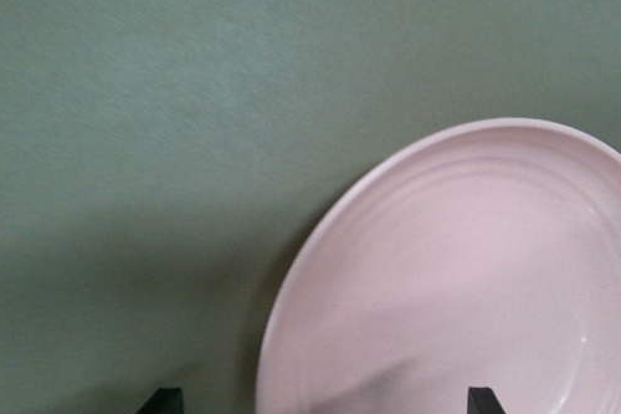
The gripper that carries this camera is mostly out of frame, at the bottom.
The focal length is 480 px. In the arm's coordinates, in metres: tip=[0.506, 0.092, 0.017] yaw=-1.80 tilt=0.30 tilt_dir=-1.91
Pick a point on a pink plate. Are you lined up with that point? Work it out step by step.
Pink plate: at (506, 257)
Where the gripper would land: (315, 377)
Gap right in the picture ≈ 0.085 m
Gap up in the picture ≈ 0.038 m
Picture right, in the arm's axes = (cos(yaw), sin(yaw)) = (cos(-1.80), sin(-1.80)) = (-0.227, -0.974)
Picture up, in the arm's axes = (-sin(yaw), cos(yaw)) = (0.974, -0.227)
Move = gap right × picture right + gap up × picture up = 0.085 × (-0.227, -0.974) + 0.038 × (0.974, -0.227) = (0.018, -0.091) m
New position = tip + move = (0.506, 0.092) + (0.018, -0.091) = (0.524, 0.001) m
Distance to move = √(0.018² + (-0.091)²) = 0.093 m
Lined up (within 0.02 m)? 0.093 ≥ 0.02, so no
